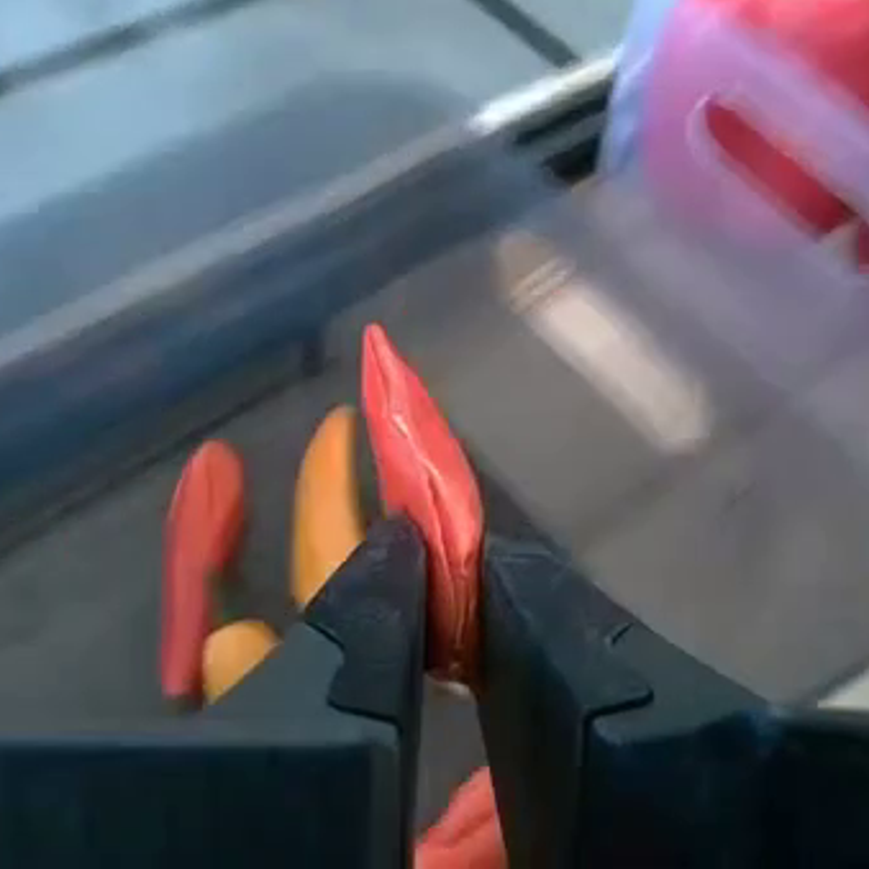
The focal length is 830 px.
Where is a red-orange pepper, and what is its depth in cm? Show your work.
Location: (208, 496)
Endpoints: (163, 690), (225, 443)
Apparent span = √((225 - 163)² + (690 - 443)²) = 255 px
Actual span ≈ 5.6 cm
Depth = focal length × actual span / apparent span = 830 × 5.6 / 255 = 18.2 cm
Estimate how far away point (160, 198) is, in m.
0.240
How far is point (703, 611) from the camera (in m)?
0.195
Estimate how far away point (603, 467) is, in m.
0.214
